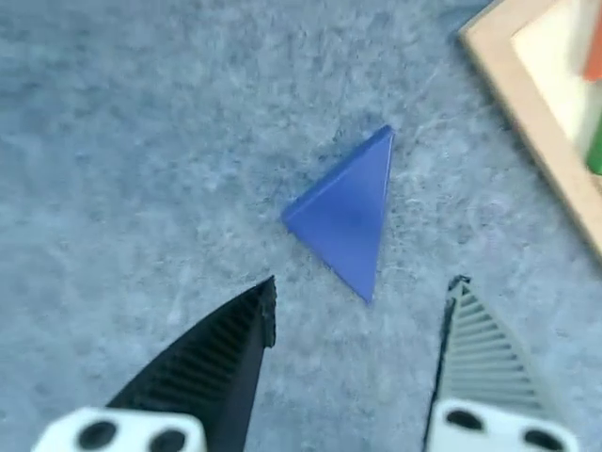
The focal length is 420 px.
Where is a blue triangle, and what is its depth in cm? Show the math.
Pixel: (337, 217)
Edge pixels: (293, 202), (384, 214)
Apparent size = √((384 − 293)² + (214 − 202)²) = 92 px
Actual size ≈ 3.1 cm
Distance from the camera = focal length × actual size ÷ apparent size = 420 × 3.1 ÷ 92 = 14.2 cm
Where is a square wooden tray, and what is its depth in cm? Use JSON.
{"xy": [528, 44], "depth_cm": 12.9}
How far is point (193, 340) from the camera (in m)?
0.099
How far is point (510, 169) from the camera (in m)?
0.147
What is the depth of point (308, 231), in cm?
14.7
